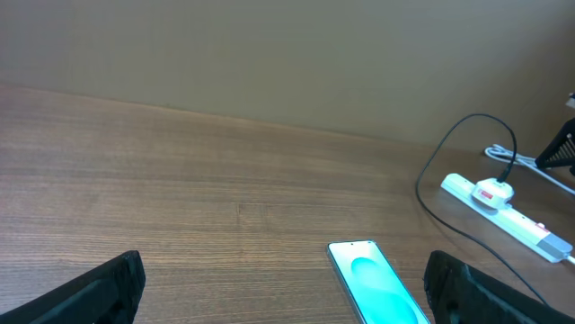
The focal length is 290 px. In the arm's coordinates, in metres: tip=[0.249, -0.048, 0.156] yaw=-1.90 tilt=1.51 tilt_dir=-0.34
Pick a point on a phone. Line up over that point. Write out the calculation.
Phone: at (382, 301)
Spot straight below the gripper: below the picture
Gap right in the picture ≈ 0.140 m
Gap up in the picture ≈ 0.122 m
Picture right, in the arm's axes = (cos(yaw), sin(yaw)) = (cos(-1.90), sin(-1.90)) = (-0.323, -0.946)
Picture up, in the arm's axes = (-sin(yaw), cos(yaw)) = (0.946, -0.323)
Move = gap right × picture right + gap up × picture up = 0.140 × (-0.323, -0.946) + 0.122 × (0.946, -0.323) = (0.070, -0.172) m
Goal = tip + move = (0.249, -0.048) + (0.070, -0.172) = (0.319, -0.220) m
Distance to move = √(0.070² + (-0.172)²) = 0.186 m
Lined up already (within 0.02 m)? 0.186 ≥ 0.02, so no
